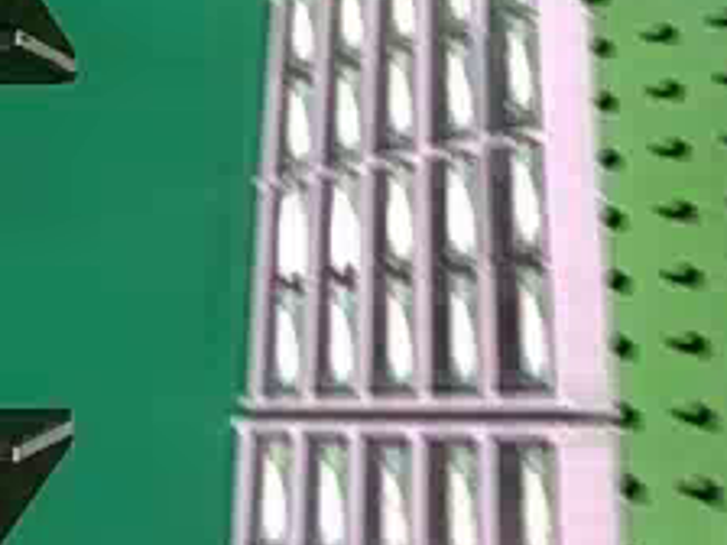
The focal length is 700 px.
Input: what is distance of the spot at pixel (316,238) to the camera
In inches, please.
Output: 19.0 inches
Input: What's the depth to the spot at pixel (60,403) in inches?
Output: 15.0 inches
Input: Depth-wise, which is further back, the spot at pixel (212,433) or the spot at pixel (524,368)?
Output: the spot at pixel (212,433)
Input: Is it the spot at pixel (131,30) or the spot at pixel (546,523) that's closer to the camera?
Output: the spot at pixel (546,523)
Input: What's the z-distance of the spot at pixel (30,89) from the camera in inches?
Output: 15.0 inches
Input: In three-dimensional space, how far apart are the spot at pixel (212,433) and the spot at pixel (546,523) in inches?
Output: 8.6 inches
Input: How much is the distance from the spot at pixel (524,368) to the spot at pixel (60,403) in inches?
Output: 10.0 inches
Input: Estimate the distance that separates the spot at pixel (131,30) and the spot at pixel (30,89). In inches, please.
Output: 3.4 inches
